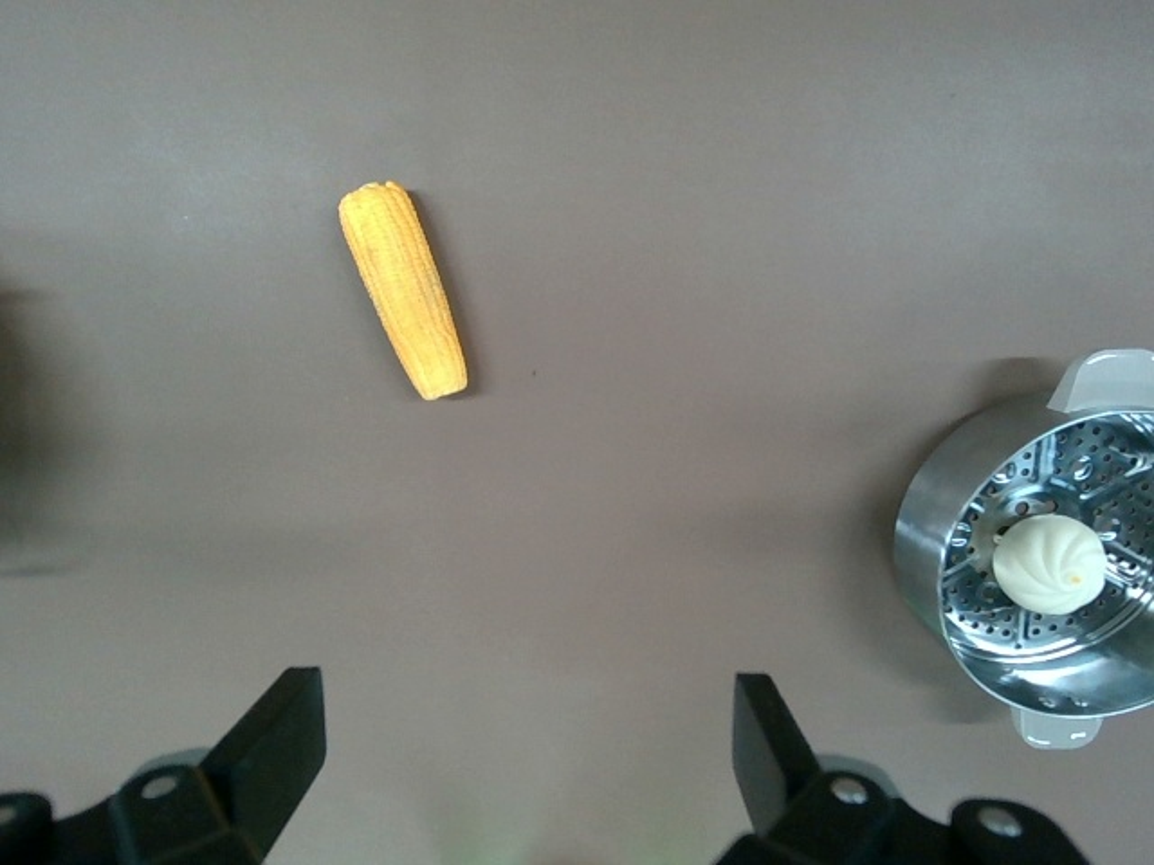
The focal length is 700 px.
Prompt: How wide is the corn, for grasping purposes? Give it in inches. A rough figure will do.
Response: 2 inches.

